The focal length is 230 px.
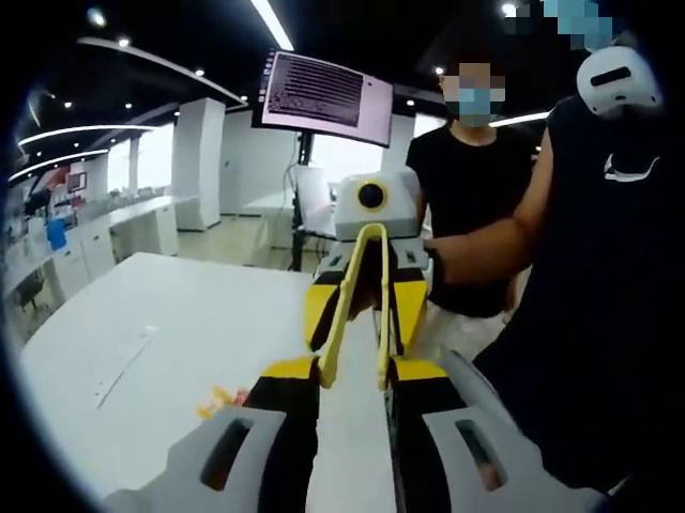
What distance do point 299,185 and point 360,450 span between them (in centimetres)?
85.9

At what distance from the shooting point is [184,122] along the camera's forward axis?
2779 mm

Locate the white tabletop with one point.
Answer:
(161,353)

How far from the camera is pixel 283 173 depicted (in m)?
4.33

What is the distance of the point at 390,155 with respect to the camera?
13.818 feet

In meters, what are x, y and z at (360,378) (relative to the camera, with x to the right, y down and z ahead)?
(0.017, 0.242, 0.414)

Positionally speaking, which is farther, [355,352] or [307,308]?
[355,352]

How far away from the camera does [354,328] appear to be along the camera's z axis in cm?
57.1

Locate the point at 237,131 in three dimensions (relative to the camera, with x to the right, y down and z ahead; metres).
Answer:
(-2.536, -2.835, 3.953)

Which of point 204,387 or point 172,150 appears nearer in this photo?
point 204,387

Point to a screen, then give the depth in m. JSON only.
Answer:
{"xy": [326, 99], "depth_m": 0.714}

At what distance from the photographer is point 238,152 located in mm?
4107

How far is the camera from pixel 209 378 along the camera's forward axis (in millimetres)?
342

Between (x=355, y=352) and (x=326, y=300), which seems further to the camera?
(x=355, y=352)

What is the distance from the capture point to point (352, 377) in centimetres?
41.6

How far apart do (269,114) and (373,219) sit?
69.9cm

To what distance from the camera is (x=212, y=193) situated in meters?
3.65

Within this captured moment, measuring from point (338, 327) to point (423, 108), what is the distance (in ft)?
16.69

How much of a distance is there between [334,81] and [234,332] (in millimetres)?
949
